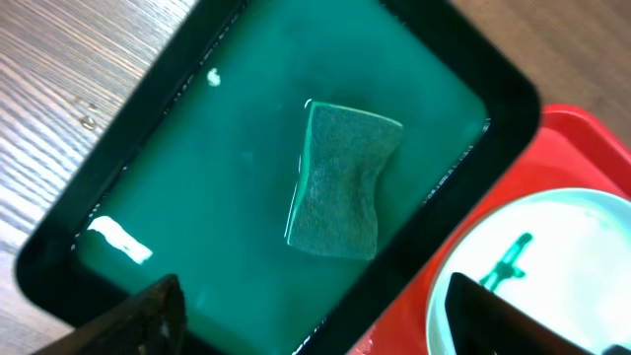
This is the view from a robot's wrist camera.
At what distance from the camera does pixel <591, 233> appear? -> around 23.7 centimeters
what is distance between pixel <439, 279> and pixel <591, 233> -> around 12.1 centimeters
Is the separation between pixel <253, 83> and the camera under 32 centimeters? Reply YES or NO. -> YES
